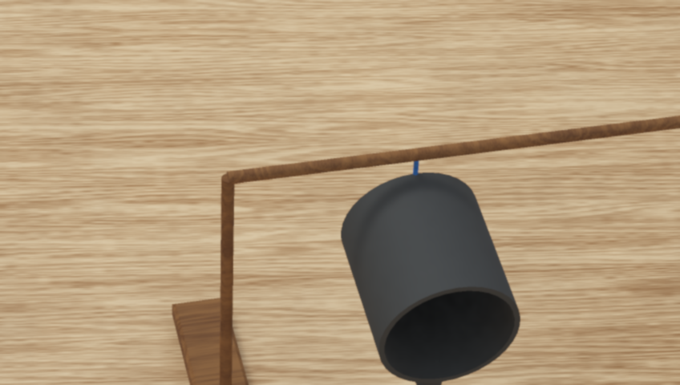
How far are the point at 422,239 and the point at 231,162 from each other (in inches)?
11.61

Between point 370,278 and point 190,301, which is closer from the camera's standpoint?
point 370,278

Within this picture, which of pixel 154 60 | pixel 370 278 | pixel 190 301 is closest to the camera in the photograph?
pixel 370 278

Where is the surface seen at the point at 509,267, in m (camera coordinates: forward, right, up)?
(1.438, 0.099, -0.044)

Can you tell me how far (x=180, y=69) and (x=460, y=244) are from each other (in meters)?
0.386

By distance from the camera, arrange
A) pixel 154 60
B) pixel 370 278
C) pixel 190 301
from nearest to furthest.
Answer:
pixel 370 278, pixel 190 301, pixel 154 60

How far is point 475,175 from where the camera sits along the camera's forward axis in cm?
149.7

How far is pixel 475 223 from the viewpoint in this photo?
124.6 centimetres

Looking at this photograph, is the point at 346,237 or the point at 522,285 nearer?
the point at 346,237

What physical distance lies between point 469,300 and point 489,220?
0.639 ft

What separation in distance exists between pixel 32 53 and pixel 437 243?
17.17 inches

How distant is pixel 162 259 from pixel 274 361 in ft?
0.340

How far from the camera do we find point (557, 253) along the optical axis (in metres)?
1.449

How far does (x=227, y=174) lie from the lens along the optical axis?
1.228m

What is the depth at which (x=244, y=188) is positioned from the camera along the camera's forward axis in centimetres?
148.0

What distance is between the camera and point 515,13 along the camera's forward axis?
1617 millimetres

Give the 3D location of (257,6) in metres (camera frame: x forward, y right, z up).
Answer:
(1.612, -0.054, 0.121)

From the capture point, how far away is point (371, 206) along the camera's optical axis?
1250mm

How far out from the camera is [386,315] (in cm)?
121.5

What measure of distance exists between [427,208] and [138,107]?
13.56 inches

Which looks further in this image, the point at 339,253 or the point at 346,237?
the point at 339,253

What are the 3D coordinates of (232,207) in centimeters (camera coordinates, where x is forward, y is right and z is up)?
(123.8, -5.4, -0.7)

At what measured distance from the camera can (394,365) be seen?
124.4 centimetres
